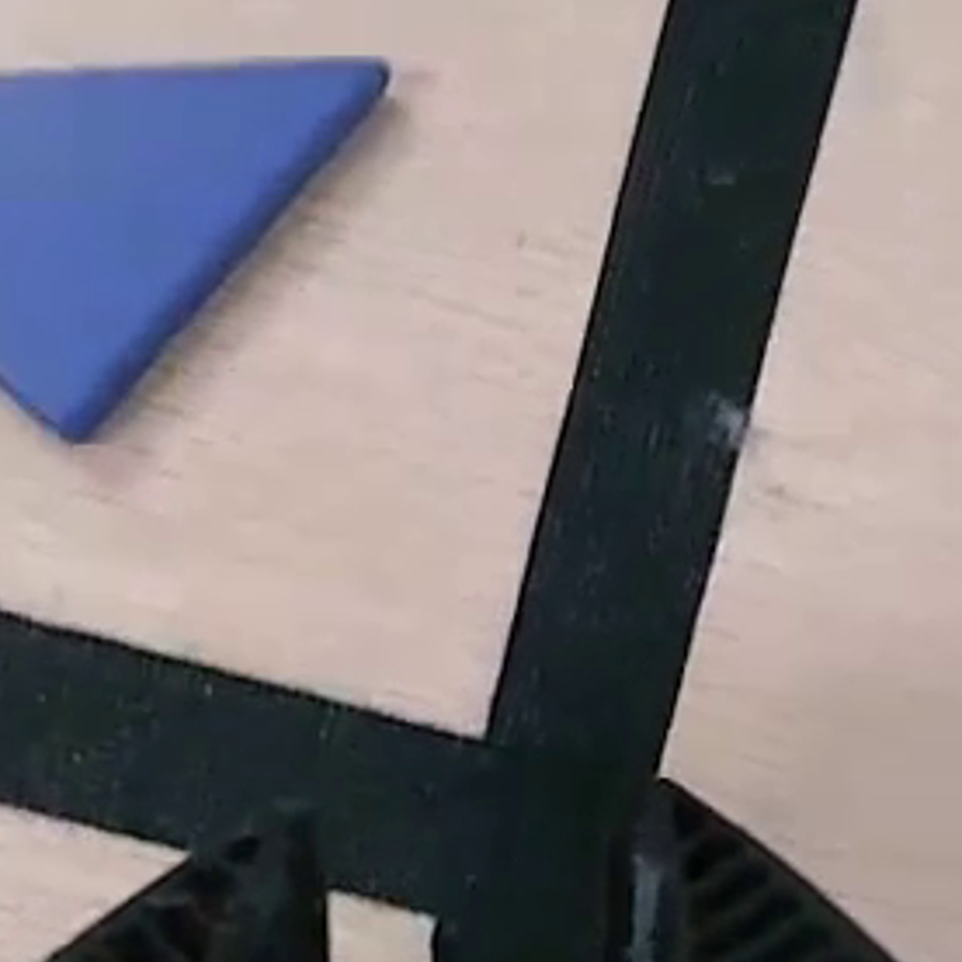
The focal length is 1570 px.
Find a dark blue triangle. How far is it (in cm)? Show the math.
Location: (46, 199)
Edge pixels: (30, 76), (44, 426)
Size in pixels = sqrt((44 - 30)^2 + (426 - 76)^2) = 350 px
Actual size ≈ 3.3 cm
Depth = focal length * actual size / size in pixels = 1570 * 3.3 / 350 = 14.8 cm
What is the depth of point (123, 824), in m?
0.159
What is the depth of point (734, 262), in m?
0.162
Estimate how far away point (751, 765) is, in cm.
16.4
